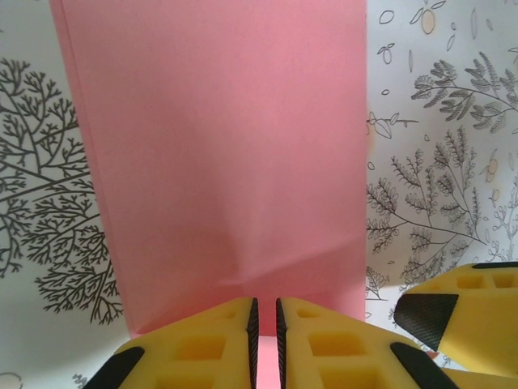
(1) Along the line the hand is pointing, how far ahead of the fingertips does the pale pink paper near (222, 109) lie in cm? A rough figure will do.
Solution: 3 cm
(2) What two moves in the plane normal to the approach direction would put the TCP in line with the pale pink paper near (222, 109)?
Options: left: 1 cm, up: 5 cm | left: 1 cm, down: 5 cm
Solution: left: 1 cm, up: 5 cm
